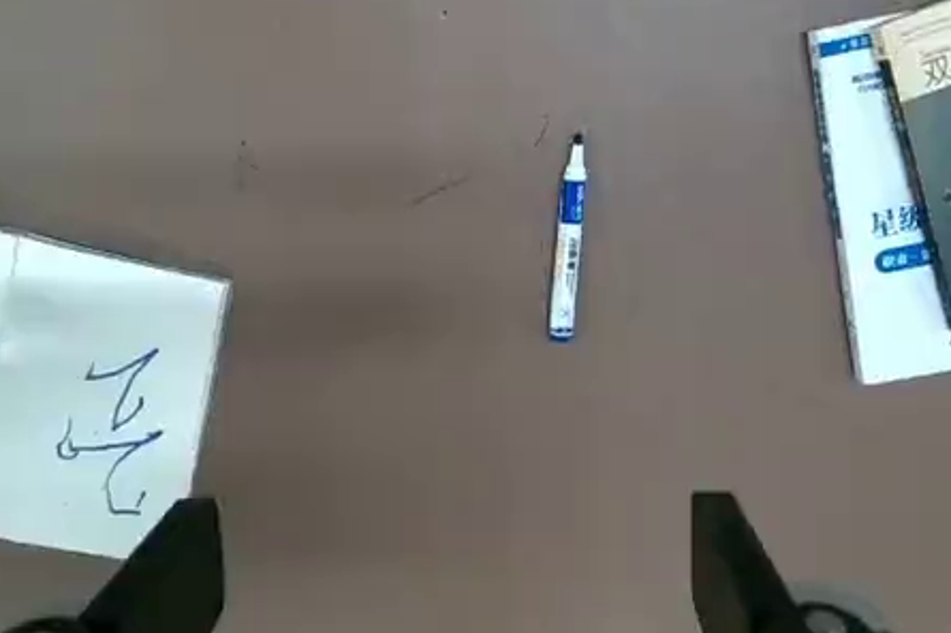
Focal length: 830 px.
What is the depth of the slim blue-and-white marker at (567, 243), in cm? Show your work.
Real size ~ 13.6 cm
Edges: (559, 341), (578, 134)
Size in the image = sqrt((578 - 559)**2 + (341 - 134)**2) = 208 px
Distance = focal length * real size / size in the image = 830 * 13.6 / 208 = 54.3 cm
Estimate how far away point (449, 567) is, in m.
0.581
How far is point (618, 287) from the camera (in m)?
0.551
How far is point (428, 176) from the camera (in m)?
0.540
